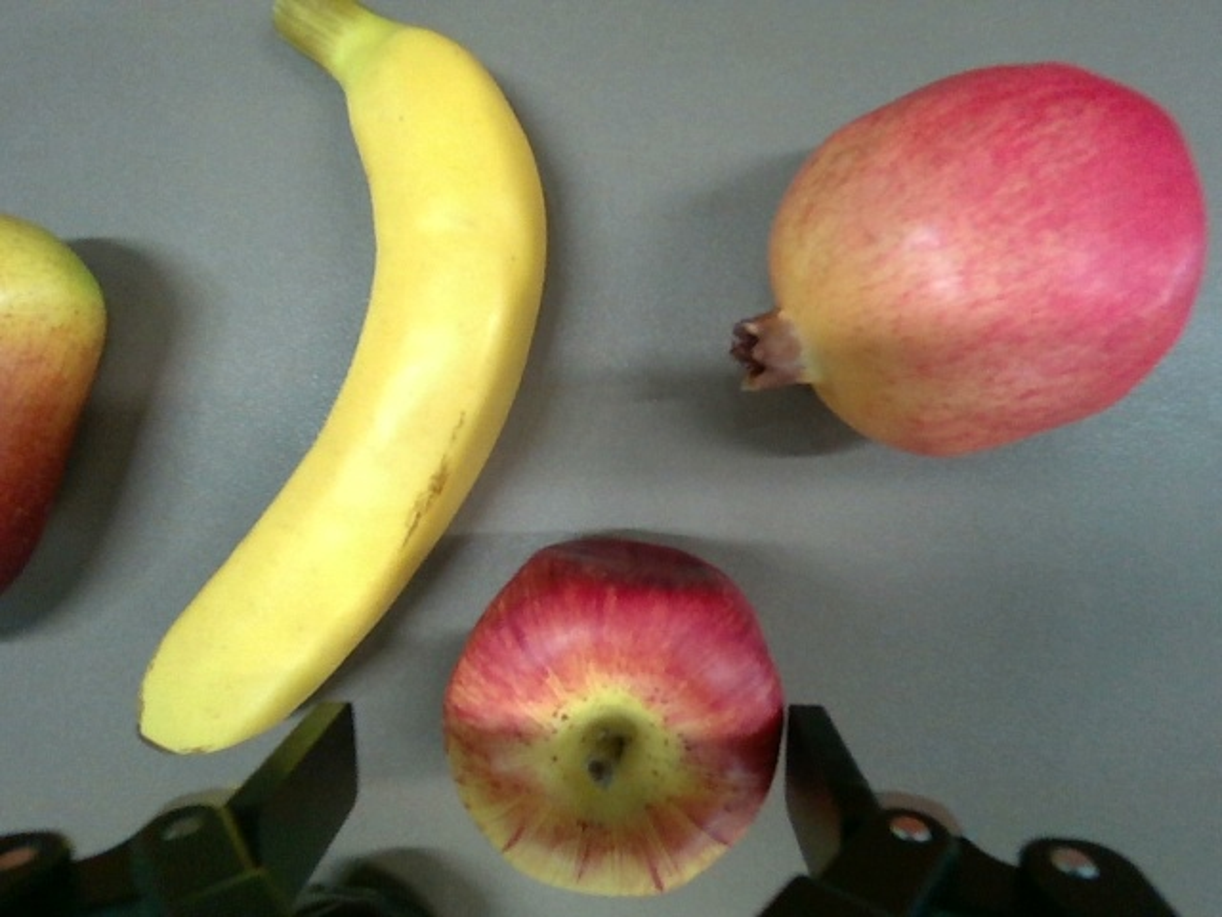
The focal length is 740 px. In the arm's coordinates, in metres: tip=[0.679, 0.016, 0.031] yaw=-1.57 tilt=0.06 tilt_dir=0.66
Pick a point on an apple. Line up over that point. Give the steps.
Apple: at (613, 740)
Spot straight below the gripper: (570, 746)
Offset right in the image ≈ 0.011 m
Offset up in the image ≈ 0.013 m
Image right, in the arm's axes = (cos(yaw), sin(yaw)) = (cos(-1.57), sin(-1.57)) = (0.001, -1.000)
Image up, in the arm's axes = (-sin(yaw), cos(yaw)) = (1.000, 0.001)
Move = offset right * image right + offset up * image up = 0.011 * (0.001, -1.000) + 0.013 * (1.000, 0.001) = (0.013, -0.011) m
Target = tip + move = (0.679, 0.016) + (0.013, -0.011) = (0.692, 0.005) m
Length of the move = sqrt(0.013^2 + (-0.011)^2) = 0.017 m
Lined up already (within 0.02 m)? 0.017 < 0.02, so yes
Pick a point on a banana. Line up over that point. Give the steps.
Banana: at (390, 363)
Spot straight below the gripper: (570, 746)
Offset right in the image ≈ -0.036 m
Offset up in the image ≈ 0.085 m
Image right, in the arm's axes = (cos(yaw), sin(yaw)) = (cos(-1.57), sin(-1.57)) = (0.001, -1.000)
Image up, in the arm's axes = (-sin(yaw), cos(yaw)) = (1.000, 0.001)
Move = offset right * image right + offset up * image up = -0.036 * (0.001, -1.000) + 0.085 * (1.000, 0.001) = (0.085, 0.036) m
Target = tip + move = (0.679, 0.016) + (0.085, 0.036) = (0.764, 0.052) m
Length of the move = sqrt(0.085^2 + 0.036^2) = 0.092 m
Lined up already (within 0.02 m)? 0.092 >= 0.02, so no
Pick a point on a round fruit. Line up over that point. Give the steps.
Round fruit: at (993, 260)
Spot straight below the gripper: (570, 746)
Offset right in the image ≈ 0.075 m
Offset up in the image ≈ 0.096 m
Image right, in the arm's axes = (cos(yaw), sin(yaw)) = (cos(-1.57), sin(-1.57)) = (0.001, -1.000)
Image up, in the arm's axes = (-sin(yaw), cos(yaw)) = (1.000, 0.001)
Move = offset right * image right + offset up * image up = 0.075 * (0.001, -1.000) + 0.096 * (1.000, 0.001) = (0.096, -0.075) m
Target = tip + move = (0.679, 0.016) + (0.096, -0.075) = (0.775, -0.059) m
Length of the move = sqrt(0.096^2 + (-0.075)^2) = 0.122 m
Lined up already (within 0.02 m)? 0.122 >= 0.02, so no
